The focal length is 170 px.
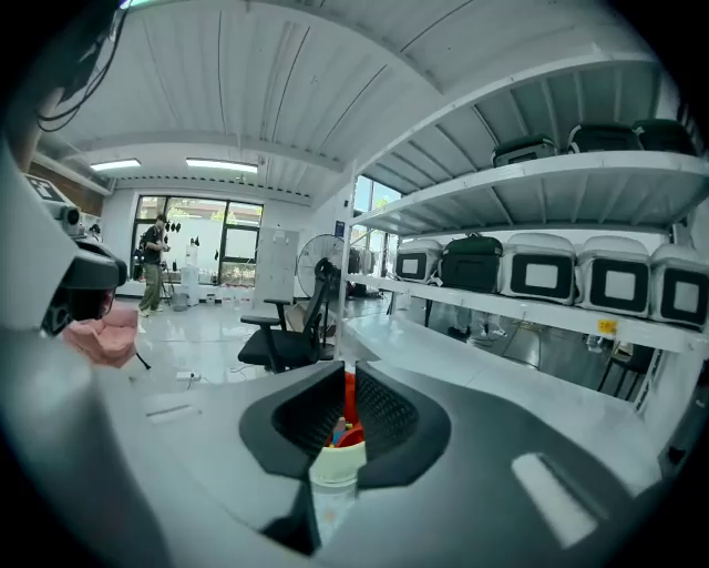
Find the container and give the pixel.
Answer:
(336, 460)

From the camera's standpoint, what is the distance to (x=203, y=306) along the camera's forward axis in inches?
106.11

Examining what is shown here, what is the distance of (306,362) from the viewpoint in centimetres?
107.1

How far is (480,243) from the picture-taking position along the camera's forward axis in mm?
612

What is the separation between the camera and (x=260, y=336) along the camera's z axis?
3.915 feet

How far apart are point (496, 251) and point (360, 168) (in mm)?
1087

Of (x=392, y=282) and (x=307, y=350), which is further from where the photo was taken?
(x=307, y=350)

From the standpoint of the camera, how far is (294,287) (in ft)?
12.310

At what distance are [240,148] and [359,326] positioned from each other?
2772 mm

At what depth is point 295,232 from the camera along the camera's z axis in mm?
3664

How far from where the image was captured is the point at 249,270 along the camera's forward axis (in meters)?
3.652

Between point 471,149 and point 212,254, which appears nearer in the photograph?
point 471,149

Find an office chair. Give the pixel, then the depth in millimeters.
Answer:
[281,340], 1203 millimeters

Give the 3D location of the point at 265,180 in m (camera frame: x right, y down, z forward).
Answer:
(-1.937, -2.191, 3.036)

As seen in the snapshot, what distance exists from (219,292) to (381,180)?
3842 mm

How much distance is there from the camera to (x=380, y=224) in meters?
1.188

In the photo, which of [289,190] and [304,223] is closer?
[289,190]

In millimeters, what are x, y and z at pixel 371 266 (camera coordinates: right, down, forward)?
(528, -423, 4976)

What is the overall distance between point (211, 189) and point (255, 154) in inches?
67.94
